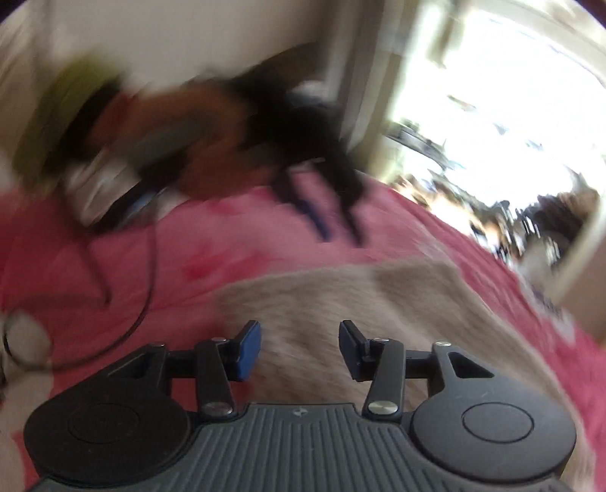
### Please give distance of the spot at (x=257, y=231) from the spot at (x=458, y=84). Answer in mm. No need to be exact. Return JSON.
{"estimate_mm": 2826}

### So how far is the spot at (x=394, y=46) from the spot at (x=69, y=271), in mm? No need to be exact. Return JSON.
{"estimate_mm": 2039}

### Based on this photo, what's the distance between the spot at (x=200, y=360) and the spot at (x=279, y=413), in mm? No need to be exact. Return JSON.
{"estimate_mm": 34}

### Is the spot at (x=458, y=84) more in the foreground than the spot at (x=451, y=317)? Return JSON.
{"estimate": false}

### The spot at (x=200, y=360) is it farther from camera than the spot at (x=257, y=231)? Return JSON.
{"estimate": false}

